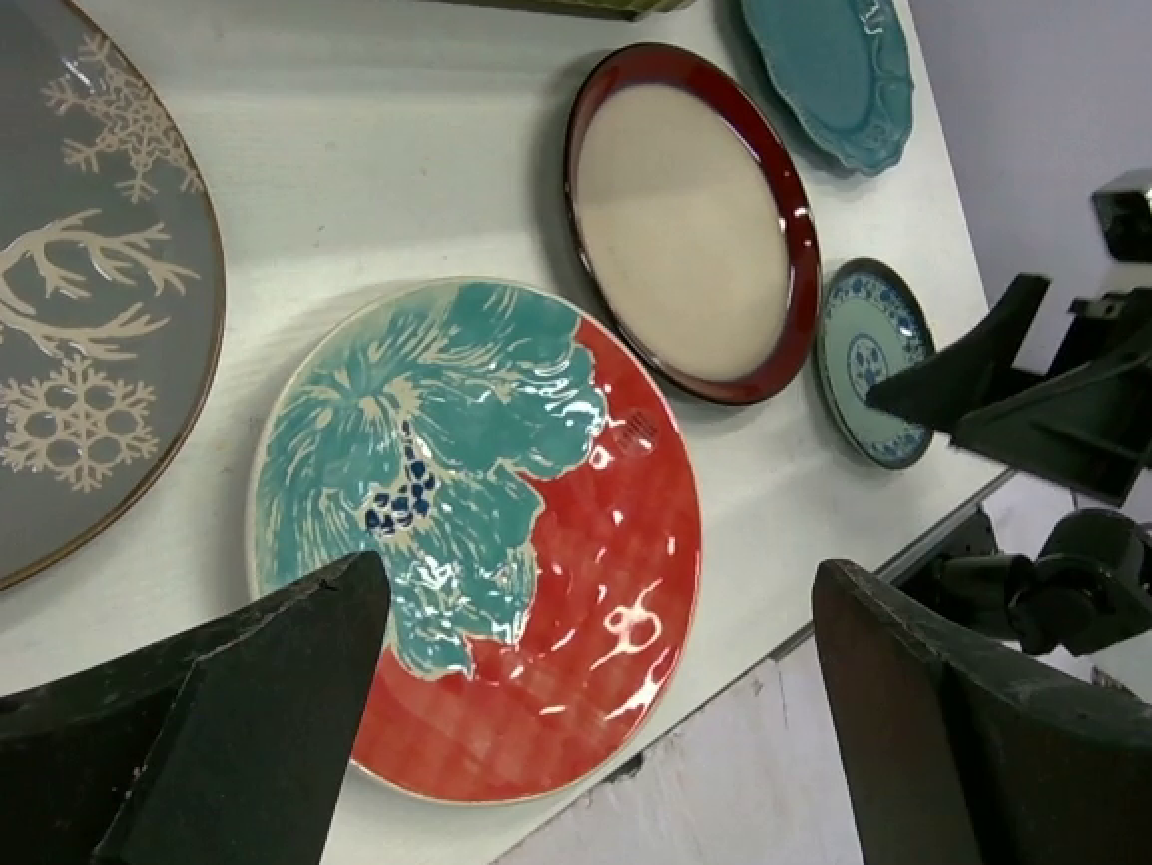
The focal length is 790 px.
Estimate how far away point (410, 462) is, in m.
0.316
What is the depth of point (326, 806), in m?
0.123
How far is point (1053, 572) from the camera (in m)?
0.488
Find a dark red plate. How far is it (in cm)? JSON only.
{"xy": [663, 64], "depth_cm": 43.3}
